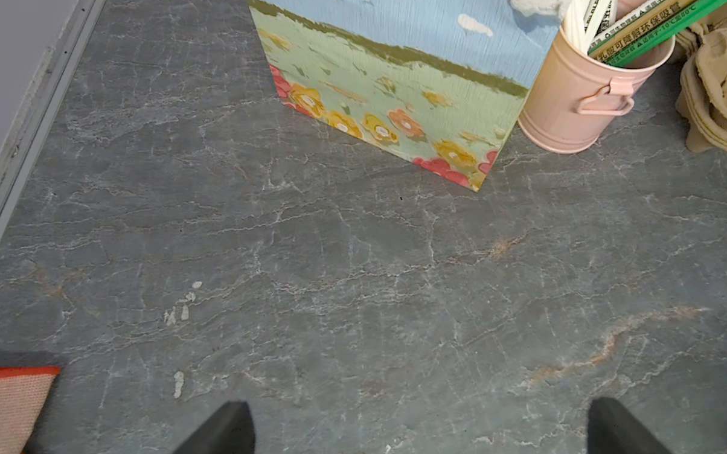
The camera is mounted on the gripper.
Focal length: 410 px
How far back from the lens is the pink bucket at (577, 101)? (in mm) Roughly 313 mm
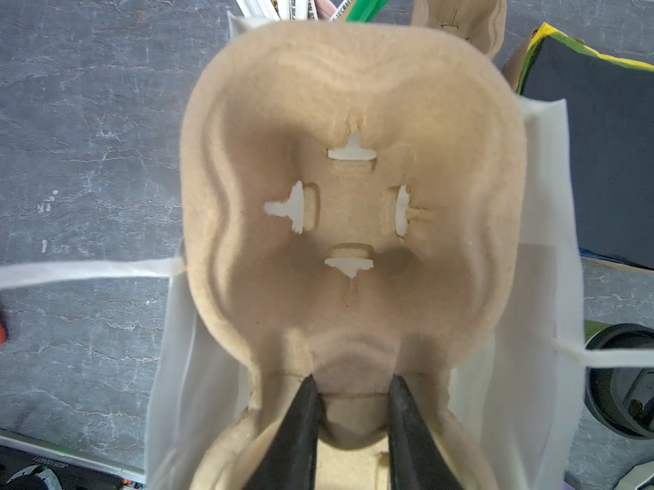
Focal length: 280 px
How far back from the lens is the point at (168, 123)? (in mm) Roughly 390 mm
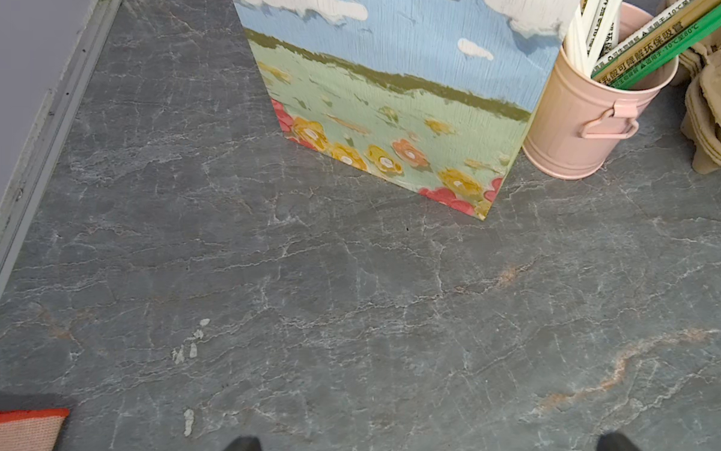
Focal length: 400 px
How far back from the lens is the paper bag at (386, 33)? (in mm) Roughly 238 mm
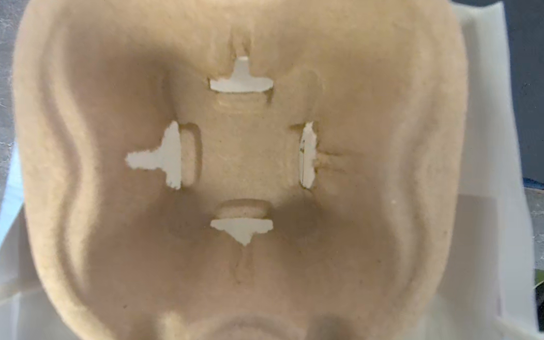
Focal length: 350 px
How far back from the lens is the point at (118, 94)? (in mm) Roughly 93 mm
